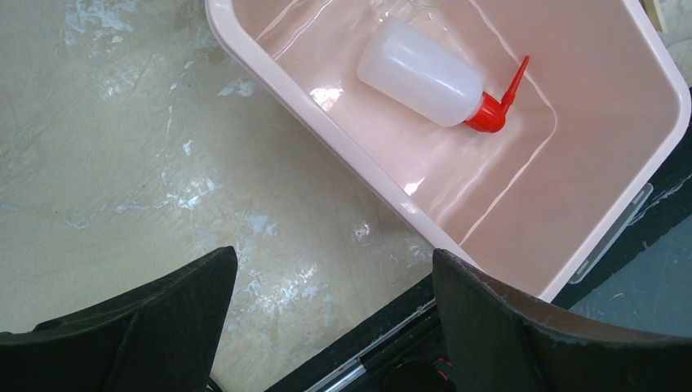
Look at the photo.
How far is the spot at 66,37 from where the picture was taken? about 0.271 m
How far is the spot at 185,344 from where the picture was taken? about 0.101 m
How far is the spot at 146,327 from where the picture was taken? about 0.081 m
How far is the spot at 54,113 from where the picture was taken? about 0.276 m
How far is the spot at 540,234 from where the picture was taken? about 0.277 m
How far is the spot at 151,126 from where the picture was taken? about 0.295 m
